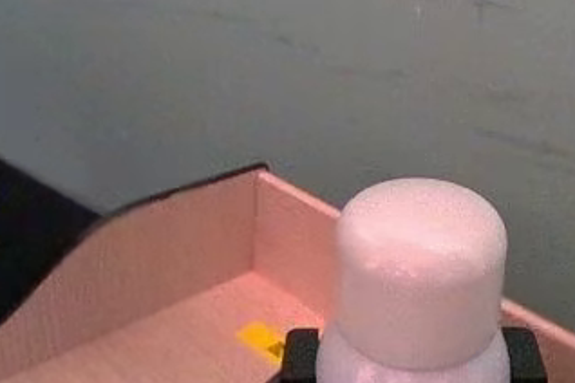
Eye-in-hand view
required jaw opening for the white cap at (420,239): 3.1 cm
depth at the white cap at (420,239): 13.0 cm
